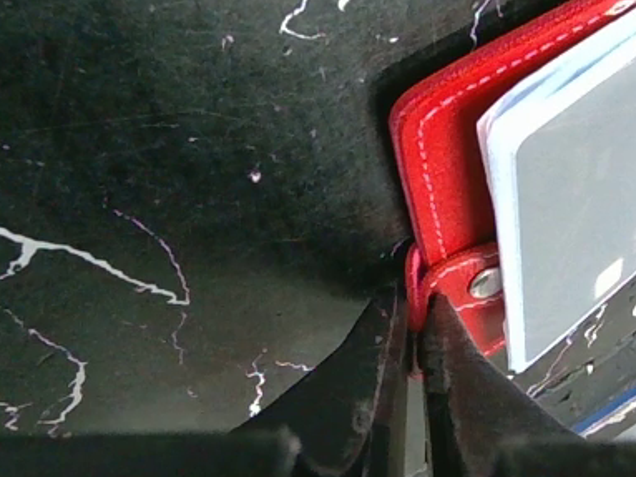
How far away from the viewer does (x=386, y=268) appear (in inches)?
5.61

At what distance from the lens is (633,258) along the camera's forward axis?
0.599ft

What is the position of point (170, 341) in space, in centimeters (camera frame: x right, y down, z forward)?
(-2.4, 1.7, 12.7)

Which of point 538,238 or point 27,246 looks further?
point 538,238

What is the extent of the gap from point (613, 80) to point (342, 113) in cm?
4.9

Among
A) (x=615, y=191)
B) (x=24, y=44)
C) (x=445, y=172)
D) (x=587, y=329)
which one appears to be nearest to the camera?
(x=24, y=44)

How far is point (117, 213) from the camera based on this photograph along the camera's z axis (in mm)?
102

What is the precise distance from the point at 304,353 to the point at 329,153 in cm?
5.4

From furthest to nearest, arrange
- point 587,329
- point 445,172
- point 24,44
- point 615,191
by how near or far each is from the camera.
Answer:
point 587,329
point 615,191
point 445,172
point 24,44

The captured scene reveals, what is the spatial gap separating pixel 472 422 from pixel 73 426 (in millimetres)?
80

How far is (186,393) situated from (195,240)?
0.041 metres

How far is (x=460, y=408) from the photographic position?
0.271 feet

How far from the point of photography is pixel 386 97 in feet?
0.356

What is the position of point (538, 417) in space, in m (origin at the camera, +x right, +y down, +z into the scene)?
(0.025, 0.020, 0.078)

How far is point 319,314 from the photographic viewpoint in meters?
0.143

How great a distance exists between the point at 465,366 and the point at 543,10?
0.058 m

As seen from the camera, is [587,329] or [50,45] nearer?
[50,45]

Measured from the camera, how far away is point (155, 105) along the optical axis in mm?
92

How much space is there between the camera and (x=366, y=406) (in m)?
0.086

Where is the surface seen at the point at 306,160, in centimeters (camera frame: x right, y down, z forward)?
(-0.1, -1.2, 11.0)

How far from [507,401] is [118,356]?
6.7cm

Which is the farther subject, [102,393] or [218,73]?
[102,393]

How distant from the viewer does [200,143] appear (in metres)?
0.099
